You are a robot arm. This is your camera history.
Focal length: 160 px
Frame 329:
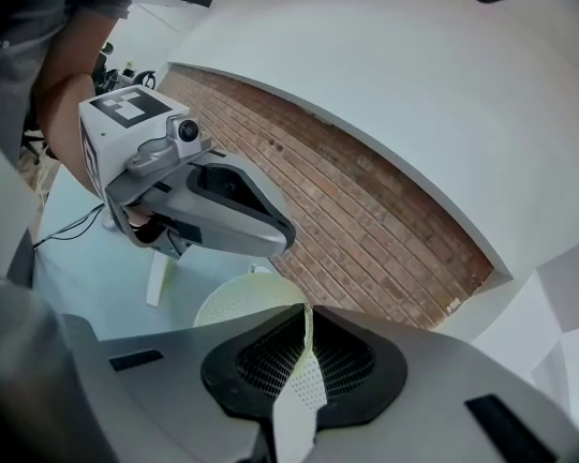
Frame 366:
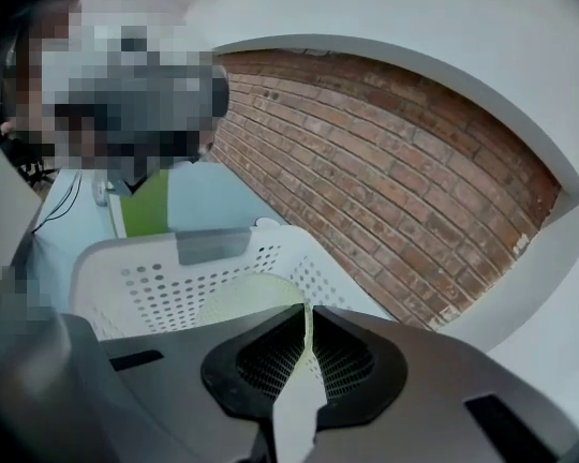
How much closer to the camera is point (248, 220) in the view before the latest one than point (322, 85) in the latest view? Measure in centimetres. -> 36.3 cm
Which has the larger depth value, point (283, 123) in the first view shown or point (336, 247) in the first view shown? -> point (283, 123) in the first view shown
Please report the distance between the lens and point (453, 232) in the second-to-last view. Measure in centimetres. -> 42.2 cm
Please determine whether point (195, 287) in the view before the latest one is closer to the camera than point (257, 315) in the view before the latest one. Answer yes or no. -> no
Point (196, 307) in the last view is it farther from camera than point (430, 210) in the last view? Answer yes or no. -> no
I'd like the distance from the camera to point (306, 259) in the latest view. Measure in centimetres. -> 23.9 cm
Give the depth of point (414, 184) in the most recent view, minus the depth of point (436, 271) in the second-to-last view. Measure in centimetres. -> -8.3 cm
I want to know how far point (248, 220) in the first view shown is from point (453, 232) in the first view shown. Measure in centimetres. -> 69.3 cm
